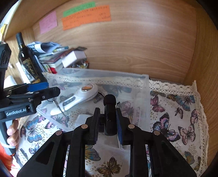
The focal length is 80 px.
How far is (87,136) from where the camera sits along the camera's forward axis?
2.65 inches

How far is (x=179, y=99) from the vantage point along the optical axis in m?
0.193

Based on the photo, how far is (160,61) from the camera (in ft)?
0.819

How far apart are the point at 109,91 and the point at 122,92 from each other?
0.126 feet

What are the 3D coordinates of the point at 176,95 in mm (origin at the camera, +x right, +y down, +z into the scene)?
(223, 16, 202)

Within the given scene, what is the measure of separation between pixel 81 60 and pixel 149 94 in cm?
27.1

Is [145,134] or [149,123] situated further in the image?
[149,123]

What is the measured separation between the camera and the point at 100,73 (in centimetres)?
22.5

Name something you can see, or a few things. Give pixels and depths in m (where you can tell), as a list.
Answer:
- small black microphone (109,115): 0.102 m
- butterfly cloth (177,122)

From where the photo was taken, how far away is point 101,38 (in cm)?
26.0

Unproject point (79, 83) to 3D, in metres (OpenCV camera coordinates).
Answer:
(-0.097, -0.025, 0.291)

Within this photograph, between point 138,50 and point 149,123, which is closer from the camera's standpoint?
point 149,123

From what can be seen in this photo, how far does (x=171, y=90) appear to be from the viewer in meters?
0.213

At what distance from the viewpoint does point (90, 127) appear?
77 mm

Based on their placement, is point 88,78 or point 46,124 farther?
point 88,78

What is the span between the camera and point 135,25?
198 mm

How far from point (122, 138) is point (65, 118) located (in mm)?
180

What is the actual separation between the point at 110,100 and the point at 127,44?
0.226m
